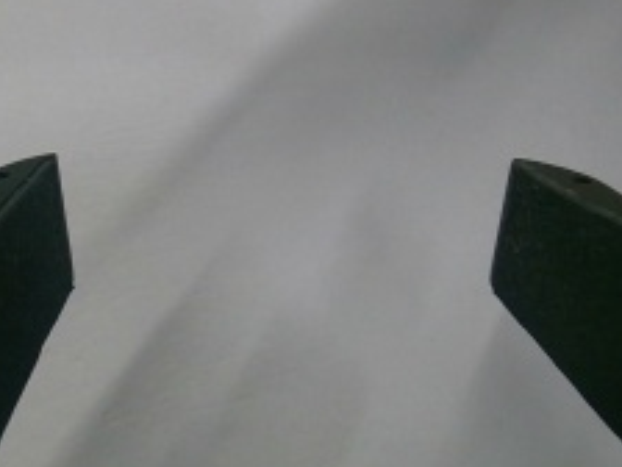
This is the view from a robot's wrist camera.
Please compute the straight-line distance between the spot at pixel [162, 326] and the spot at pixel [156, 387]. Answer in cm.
About 1.4 centimeters.

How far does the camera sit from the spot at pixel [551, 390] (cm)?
About 13.2 centimeters.

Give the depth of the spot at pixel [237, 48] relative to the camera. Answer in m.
About 0.178 meters.

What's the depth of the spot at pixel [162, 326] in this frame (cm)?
About 13.2 centimeters.

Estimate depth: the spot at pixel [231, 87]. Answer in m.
About 0.170 meters.

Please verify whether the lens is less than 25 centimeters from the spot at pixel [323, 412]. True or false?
True.

